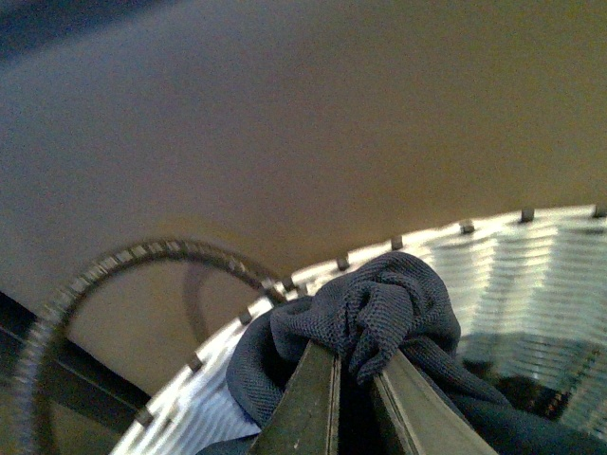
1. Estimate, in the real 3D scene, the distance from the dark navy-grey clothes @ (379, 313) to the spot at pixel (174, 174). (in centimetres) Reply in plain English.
The estimated distance from the spot at pixel (174, 174) to the dark navy-grey clothes @ (379, 313) is 15.0 centimeters.
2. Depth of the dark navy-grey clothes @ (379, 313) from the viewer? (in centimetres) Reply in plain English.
The dark navy-grey clothes @ (379, 313) lie at roughly 8.4 centimeters from the camera.
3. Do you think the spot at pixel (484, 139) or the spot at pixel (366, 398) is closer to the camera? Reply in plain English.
Of the spot at pixel (484, 139) and the spot at pixel (366, 398), nearest the camera position is the spot at pixel (366, 398).
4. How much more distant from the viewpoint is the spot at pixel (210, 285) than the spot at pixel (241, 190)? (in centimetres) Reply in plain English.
The offset in depth of the spot at pixel (210, 285) relative to the spot at pixel (241, 190) is 5.0 centimeters.
